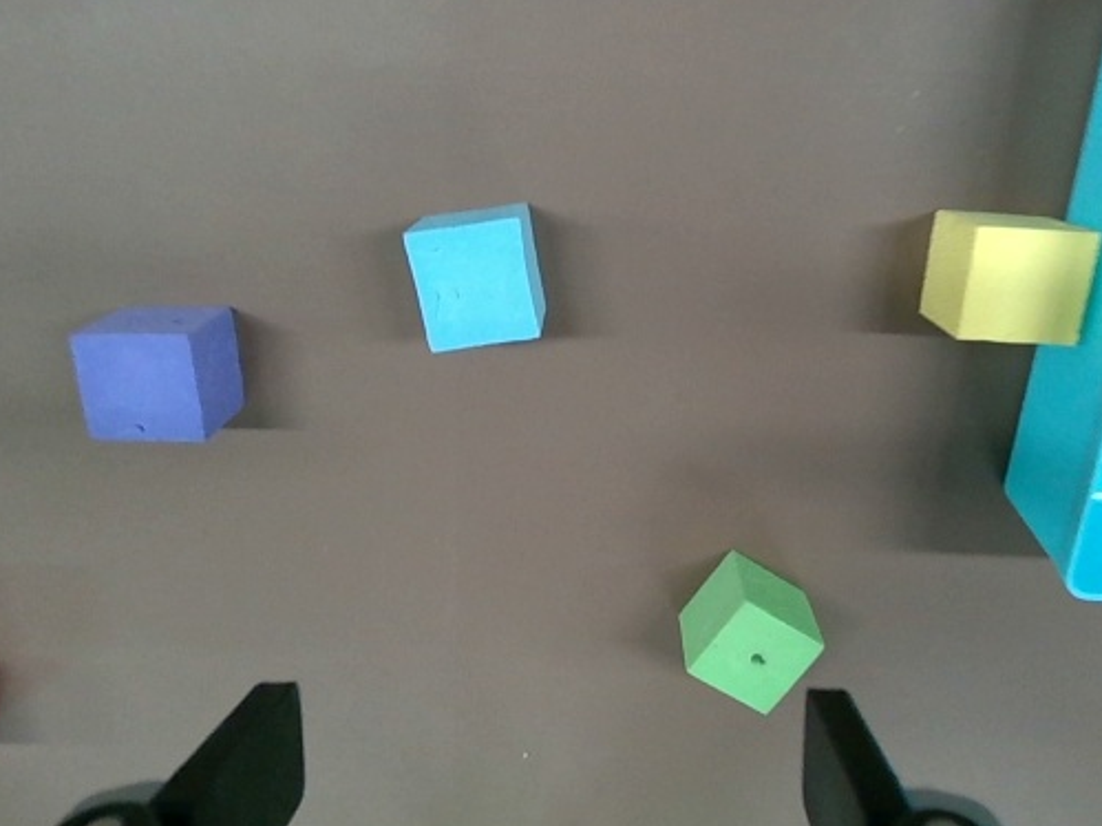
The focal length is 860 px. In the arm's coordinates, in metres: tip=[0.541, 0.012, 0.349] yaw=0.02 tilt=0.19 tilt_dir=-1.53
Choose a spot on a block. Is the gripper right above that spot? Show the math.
Block: at (751, 637)
Where the gripper would land: (589, 316)
Offset right in the image ≈ 0.093 m
Offset up in the image ≈ -0.183 m
Image right, in the arm's axes = (cos(yaw), sin(yaw)) = (cos(0.02), sin(0.02)) = (1.000, 0.020)
Image up, in the arm's axes = (-sin(yaw), cos(yaw)) = (-0.020, 1.000)
Move = offset right * image right + offset up * image up = 0.093 * (1.000, 0.020) + (-0.183) * (-0.020, 1.000) = (0.097, -0.181) m
New position = tip + move = (0.541, 0.012) + (0.097, -0.181) = (0.638, -0.169) m
Distance to move = sqrt(0.097^2 + (-0.181)^2) = 0.205 m
Lined up (within 0.02 m)? 0.205 >= 0.02, so no
